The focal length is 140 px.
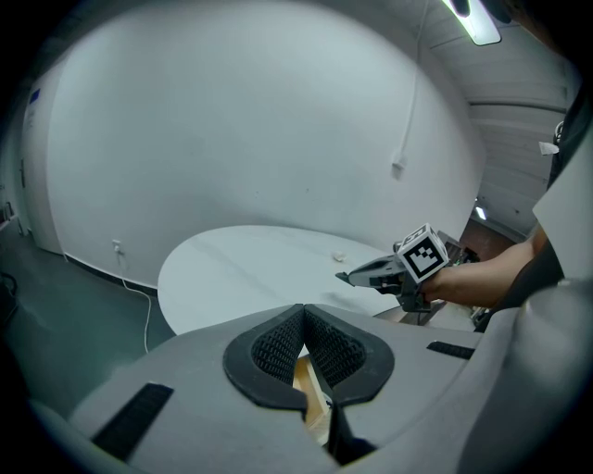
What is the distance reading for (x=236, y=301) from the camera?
0.904ft

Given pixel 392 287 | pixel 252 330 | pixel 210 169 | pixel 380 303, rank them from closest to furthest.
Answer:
pixel 252 330 → pixel 392 287 → pixel 380 303 → pixel 210 169

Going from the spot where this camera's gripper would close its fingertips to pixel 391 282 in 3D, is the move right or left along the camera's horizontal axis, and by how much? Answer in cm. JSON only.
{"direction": "right", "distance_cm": 16.9}

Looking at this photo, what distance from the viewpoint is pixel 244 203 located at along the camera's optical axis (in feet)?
2.202

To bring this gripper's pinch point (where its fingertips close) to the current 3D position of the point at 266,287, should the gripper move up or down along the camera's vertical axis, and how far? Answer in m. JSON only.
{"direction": "down", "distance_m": 0.078}

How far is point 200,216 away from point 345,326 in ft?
2.665

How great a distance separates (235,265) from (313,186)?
0.543 m

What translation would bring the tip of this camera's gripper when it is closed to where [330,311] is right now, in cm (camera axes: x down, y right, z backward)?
(0.2, 1.4, 1.5)

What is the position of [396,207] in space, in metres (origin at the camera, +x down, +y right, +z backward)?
(-0.203, 0.685, -0.879)

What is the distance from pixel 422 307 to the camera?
21.1cm

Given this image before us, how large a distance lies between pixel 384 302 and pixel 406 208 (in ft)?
2.747

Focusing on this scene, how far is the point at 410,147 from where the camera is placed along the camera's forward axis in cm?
70.2

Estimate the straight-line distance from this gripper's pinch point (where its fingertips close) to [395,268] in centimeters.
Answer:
21.3

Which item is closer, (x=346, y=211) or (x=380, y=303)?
(x=380, y=303)

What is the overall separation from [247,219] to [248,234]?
0.600 ft

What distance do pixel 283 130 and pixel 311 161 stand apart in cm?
20.3

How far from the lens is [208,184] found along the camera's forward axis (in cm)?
59.2

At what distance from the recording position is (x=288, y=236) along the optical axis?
0.655m

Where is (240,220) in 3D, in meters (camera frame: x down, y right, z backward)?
(-0.082, -0.314, -0.703)

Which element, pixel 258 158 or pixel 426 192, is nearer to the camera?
pixel 258 158

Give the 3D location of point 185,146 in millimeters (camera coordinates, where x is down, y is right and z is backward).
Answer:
(-426, -543, -487)

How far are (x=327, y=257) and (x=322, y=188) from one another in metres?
0.379

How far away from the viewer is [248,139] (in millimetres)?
549

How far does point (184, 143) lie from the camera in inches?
18.81

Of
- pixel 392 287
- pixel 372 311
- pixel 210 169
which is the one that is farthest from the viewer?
pixel 210 169

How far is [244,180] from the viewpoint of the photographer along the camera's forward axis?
0.625 metres

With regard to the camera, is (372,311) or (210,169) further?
(210,169)
